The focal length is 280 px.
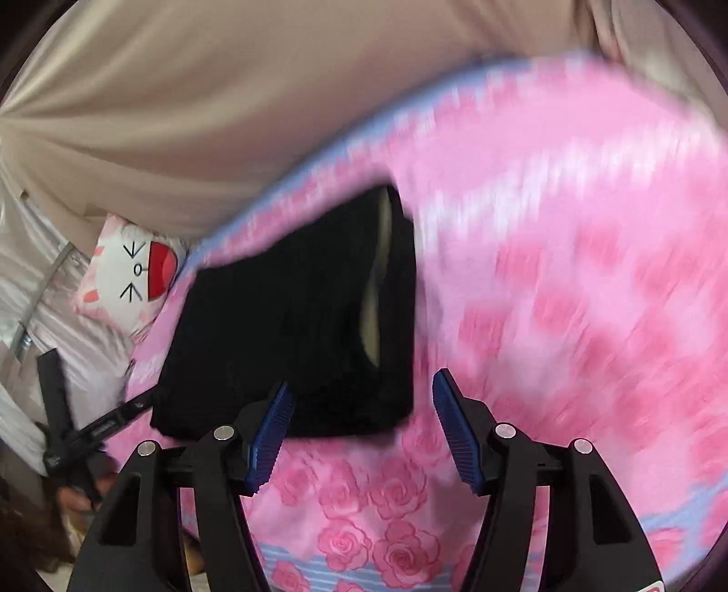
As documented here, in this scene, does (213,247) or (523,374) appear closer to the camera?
(523,374)

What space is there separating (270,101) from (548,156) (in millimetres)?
431

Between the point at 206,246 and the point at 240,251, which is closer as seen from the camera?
the point at 240,251

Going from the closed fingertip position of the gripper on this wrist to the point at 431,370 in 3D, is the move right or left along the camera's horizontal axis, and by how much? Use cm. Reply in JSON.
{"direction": "right", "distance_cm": 3.5}

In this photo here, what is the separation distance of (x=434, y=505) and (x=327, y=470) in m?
0.069

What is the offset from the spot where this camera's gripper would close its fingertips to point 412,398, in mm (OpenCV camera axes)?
(24, 14, 17)

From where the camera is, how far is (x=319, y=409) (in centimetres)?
15.3

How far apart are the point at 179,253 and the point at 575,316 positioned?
3.178 feet

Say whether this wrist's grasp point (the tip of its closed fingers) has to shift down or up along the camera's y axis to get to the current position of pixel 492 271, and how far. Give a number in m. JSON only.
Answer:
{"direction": "up", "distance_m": 0.058}

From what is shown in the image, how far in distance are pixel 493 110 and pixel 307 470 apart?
17.51 inches

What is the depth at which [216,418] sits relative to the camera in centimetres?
18.3

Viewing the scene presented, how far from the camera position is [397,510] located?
0.113 m

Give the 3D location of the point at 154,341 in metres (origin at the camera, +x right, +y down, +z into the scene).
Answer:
(-0.533, 0.093, 0.557)

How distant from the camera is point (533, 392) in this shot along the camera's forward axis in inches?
4.44

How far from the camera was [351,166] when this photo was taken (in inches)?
16.20

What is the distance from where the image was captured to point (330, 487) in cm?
13.9

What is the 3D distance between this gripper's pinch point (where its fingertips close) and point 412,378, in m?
0.033

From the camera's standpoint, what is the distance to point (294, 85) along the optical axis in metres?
0.350

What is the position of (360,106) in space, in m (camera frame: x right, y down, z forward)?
(-0.011, -0.365, 0.424)

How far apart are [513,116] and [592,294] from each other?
0.885 feet

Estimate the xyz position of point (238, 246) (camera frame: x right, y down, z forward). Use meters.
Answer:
(-0.254, -0.117, 0.512)

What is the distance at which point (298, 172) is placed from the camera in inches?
21.99

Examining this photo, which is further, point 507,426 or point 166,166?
point 166,166

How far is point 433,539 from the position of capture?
9.5 centimetres

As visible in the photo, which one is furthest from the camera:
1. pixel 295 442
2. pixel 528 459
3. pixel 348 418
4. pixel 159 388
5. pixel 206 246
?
pixel 206 246

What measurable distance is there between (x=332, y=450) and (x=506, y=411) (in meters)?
0.103

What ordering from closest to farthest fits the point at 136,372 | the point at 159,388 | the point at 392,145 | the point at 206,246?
the point at 159,388, the point at 392,145, the point at 136,372, the point at 206,246
